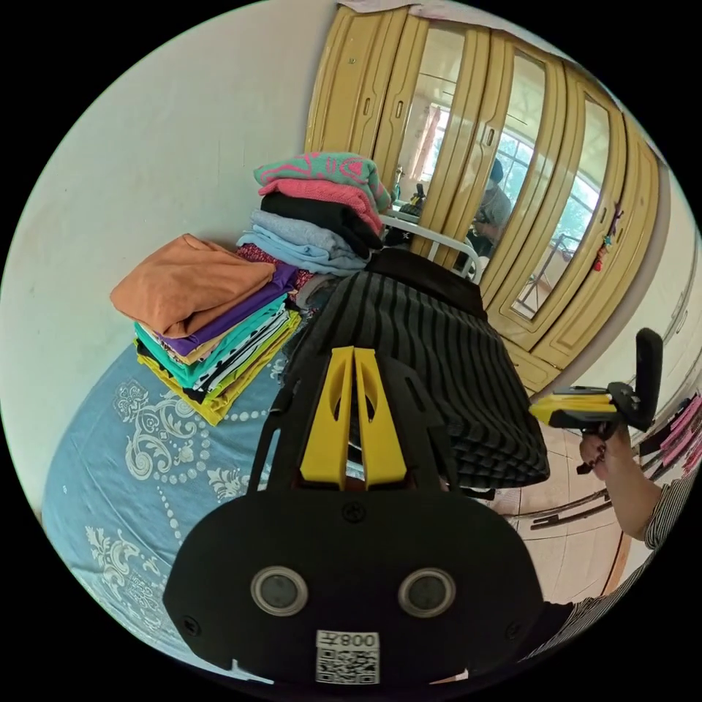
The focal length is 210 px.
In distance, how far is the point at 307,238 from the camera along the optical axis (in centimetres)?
56.9

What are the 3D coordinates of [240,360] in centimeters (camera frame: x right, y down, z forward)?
(-28.9, 0.4, 48.0)

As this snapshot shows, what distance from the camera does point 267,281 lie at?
0.475m

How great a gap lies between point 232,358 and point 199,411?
16.5cm

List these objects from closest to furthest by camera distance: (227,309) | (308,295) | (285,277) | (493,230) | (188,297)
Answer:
(188,297) < (227,309) < (285,277) < (308,295) < (493,230)

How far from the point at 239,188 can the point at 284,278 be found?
19.72 inches

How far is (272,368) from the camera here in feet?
1.819

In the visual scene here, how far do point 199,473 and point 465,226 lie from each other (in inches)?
55.26

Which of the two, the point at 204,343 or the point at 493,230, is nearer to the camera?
the point at 204,343

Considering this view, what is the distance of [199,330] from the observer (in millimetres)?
330

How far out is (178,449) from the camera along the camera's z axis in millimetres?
359

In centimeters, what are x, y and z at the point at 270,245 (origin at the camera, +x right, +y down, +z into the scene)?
(-26.3, -36.1, 57.0)

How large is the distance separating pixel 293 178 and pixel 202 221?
354mm

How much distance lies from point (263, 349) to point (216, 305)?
21.3 cm

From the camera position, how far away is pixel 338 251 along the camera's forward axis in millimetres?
624

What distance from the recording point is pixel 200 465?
14.08 inches

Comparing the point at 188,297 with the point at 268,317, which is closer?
the point at 188,297

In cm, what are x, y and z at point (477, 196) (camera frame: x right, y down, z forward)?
(60.6, -78.6, 70.1)

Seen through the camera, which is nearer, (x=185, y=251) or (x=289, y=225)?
(x=185, y=251)

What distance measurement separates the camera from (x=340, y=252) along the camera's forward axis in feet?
2.069

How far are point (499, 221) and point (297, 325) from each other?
1.154 m

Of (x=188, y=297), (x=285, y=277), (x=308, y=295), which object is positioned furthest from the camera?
(x=308, y=295)

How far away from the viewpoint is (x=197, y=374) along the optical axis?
35.8 cm
